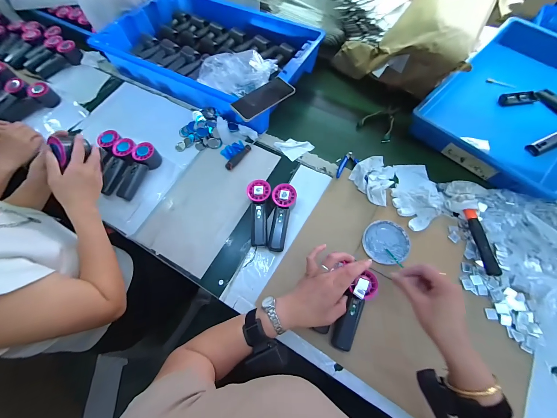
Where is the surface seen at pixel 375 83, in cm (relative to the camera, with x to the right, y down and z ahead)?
(31.6, -41.0, 77.1)

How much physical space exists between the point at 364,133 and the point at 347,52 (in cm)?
26.9

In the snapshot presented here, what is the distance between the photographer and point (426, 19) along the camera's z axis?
631mm

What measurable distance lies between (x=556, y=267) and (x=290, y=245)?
558 mm

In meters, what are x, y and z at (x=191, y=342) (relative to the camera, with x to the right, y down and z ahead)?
(-0.152, 0.233, 0.413)

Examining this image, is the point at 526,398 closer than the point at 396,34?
Yes

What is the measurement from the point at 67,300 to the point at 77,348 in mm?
235

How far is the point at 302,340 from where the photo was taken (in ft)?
1.567

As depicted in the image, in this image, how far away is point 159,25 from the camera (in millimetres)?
873

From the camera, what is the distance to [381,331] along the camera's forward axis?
0.496 metres

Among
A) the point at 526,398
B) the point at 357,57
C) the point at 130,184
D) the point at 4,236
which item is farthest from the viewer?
the point at 357,57

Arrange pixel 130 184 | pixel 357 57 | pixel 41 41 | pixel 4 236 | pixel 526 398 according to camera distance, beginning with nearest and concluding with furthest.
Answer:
pixel 4 236 → pixel 526 398 → pixel 130 184 → pixel 357 57 → pixel 41 41

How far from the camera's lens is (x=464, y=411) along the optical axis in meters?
0.315

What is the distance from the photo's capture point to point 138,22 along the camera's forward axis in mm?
827

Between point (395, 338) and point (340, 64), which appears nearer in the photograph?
point (395, 338)

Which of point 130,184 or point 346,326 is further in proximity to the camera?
point 130,184

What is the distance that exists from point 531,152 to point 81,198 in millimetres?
1099

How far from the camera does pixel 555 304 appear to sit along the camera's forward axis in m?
0.454

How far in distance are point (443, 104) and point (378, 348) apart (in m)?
0.766

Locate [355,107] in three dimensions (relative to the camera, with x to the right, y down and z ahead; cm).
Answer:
(27.1, -35.7, 83.0)

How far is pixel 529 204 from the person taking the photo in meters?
0.572

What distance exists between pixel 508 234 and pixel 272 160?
0.586 metres

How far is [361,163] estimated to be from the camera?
629mm
